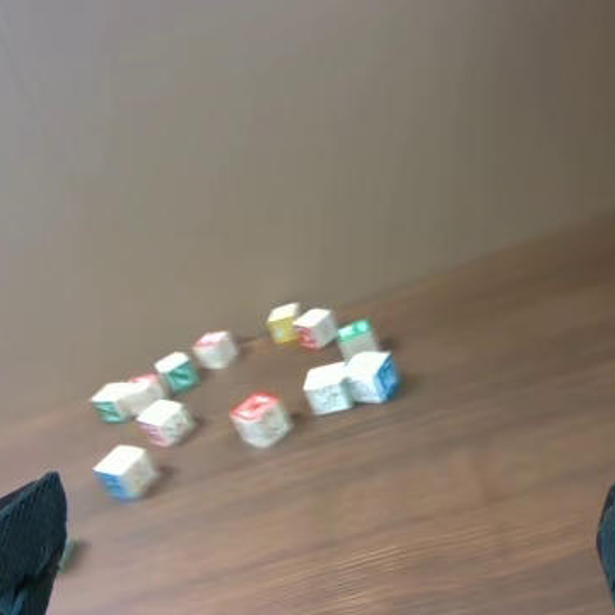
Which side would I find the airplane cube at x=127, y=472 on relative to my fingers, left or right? From what I can see, left.
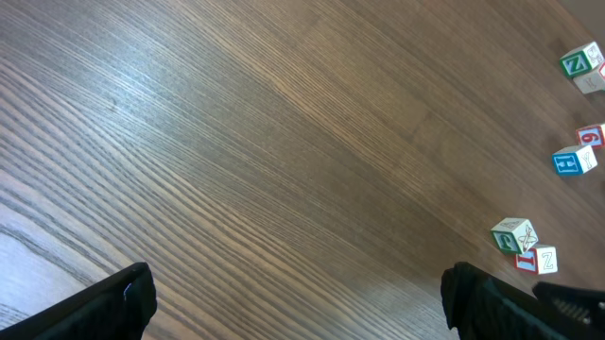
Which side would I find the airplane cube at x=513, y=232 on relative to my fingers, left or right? From what I can see, right.
